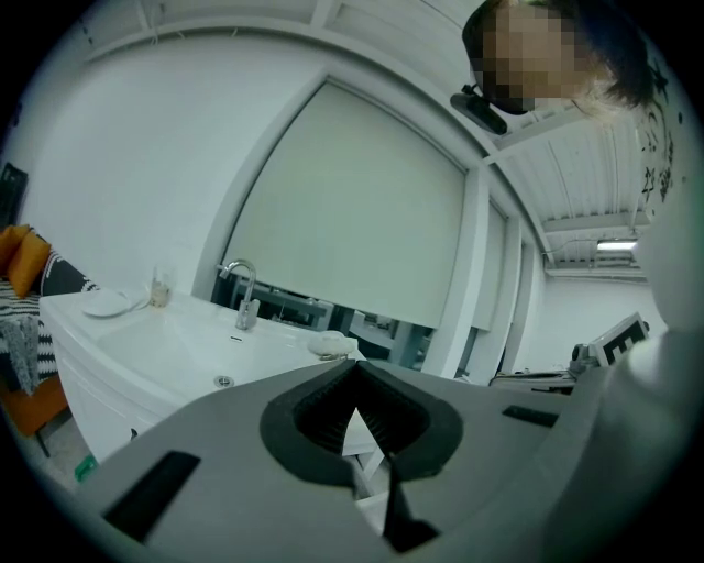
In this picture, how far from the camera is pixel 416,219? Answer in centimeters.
Its depth is about 112.1 centimeters.
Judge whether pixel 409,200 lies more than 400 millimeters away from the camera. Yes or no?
Yes.
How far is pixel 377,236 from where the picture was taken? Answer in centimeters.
Depth: 101.3 centimeters.
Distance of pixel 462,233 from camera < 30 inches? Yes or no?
No.
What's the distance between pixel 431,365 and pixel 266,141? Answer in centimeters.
Best guess: 187.1 centimeters.
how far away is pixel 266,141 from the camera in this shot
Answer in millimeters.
Estimated at 661 millimeters.
